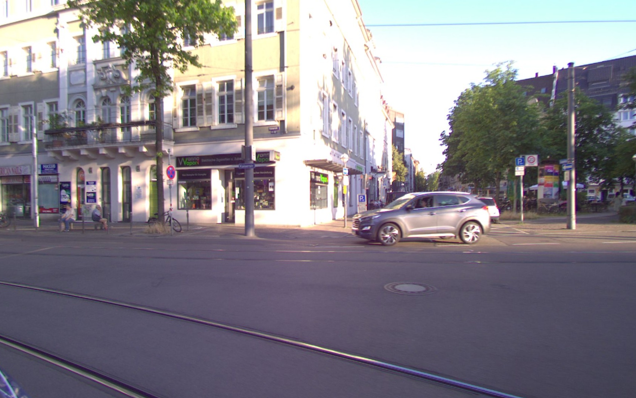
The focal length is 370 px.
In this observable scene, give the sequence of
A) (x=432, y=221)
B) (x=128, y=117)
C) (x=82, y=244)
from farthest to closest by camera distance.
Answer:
(x=128, y=117), (x=82, y=244), (x=432, y=221)

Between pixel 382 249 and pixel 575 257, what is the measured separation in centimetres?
473

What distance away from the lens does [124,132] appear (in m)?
21.9

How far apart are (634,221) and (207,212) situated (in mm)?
22259

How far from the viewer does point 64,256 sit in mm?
9812

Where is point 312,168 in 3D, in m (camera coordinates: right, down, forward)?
(-0.32, -1.62, 20.40)

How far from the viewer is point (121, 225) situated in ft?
69.7

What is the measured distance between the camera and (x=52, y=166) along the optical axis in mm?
23091

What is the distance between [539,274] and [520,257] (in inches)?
98.7

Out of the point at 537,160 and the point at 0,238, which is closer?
the point at 0,238

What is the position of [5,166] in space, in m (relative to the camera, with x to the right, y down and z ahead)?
(-21.38, -2.18, 24.58)

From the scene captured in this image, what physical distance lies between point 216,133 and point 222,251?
10.6 meters

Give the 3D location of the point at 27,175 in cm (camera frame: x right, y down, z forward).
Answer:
(-1913, -152, 2376)

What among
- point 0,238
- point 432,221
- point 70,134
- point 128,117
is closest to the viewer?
point 432,221

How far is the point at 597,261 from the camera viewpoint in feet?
28.0

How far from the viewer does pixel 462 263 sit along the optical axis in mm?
8467

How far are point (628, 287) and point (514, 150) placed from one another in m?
18.9

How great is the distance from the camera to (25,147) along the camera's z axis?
24.1 m

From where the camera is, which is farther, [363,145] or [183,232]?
[363,145]

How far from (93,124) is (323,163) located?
13.5 metres

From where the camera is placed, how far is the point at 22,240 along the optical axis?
14.8m

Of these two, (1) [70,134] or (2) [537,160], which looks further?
(1) [70,134]

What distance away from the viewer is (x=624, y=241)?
13.1m
